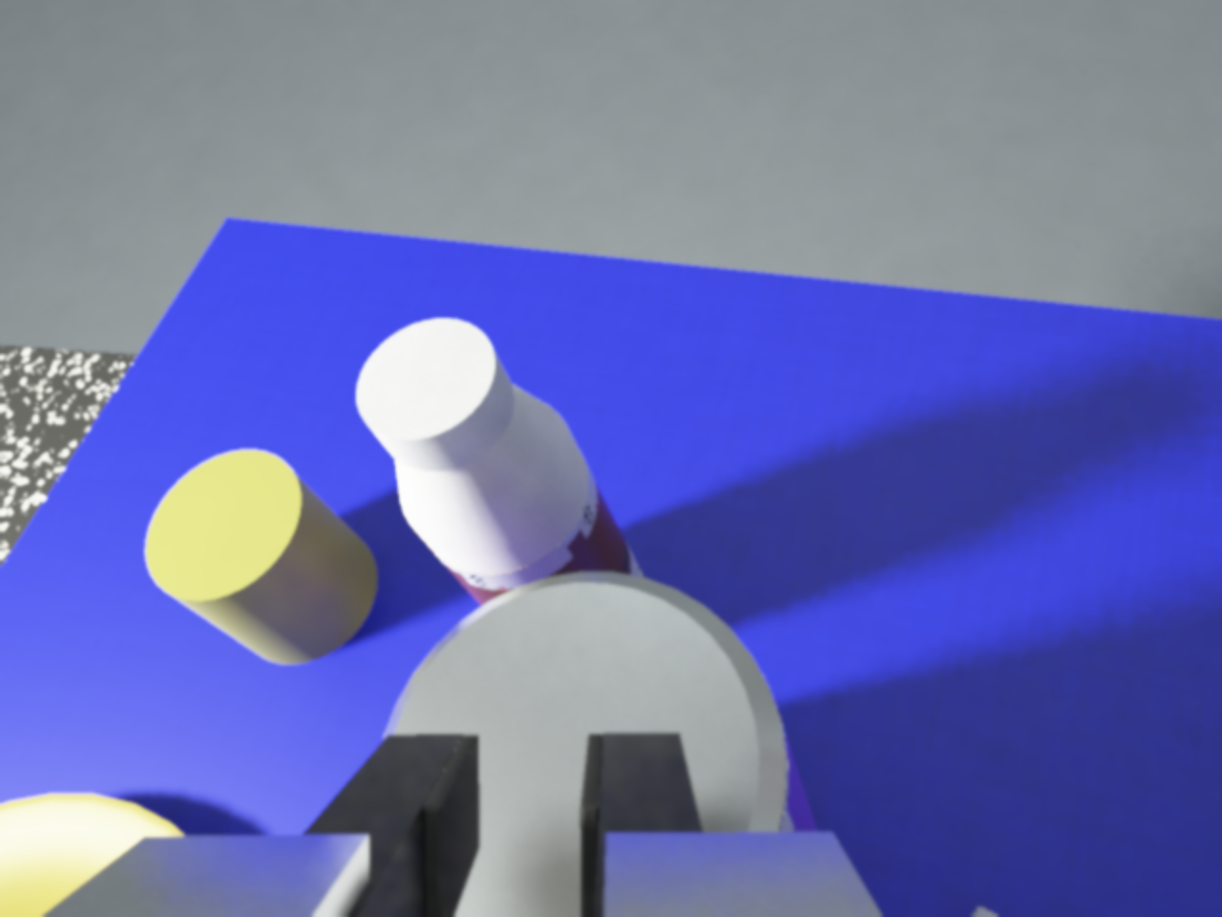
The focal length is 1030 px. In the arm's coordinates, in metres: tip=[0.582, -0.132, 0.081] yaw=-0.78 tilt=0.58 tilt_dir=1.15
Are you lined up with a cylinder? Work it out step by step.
Cylinder: pixel (262, 558)
Spot straight below the gripper: (579, 827)
Error right in the image: about -0.108 m
Error up in the image: about 0.089 m
Image right, in the arm's axes = (cos(yaw), sin(yaw)) = (cos(-0.78), sin(-0.78)) = (0.711, -0.703)
Image up, in the arm's axes = (-sin(yaw), cos(yaw)) = (0.703, 0.711)
Move = error right * image right + error up * image up = -0.108 * (0.711, -0.703) + 0.089 * (0.703, 0.711) = (-0.014, 0.139) m
New position = tip + move = (0.582, -0.132) + (-0.014, 0.139) = (0.568, 0.007) m
Length of the move = sqrt((-0.014)^2 + 0.139^2) = 0.140 m
Lined up (within 0.02 m)? 0.140 >= 0.02, so no
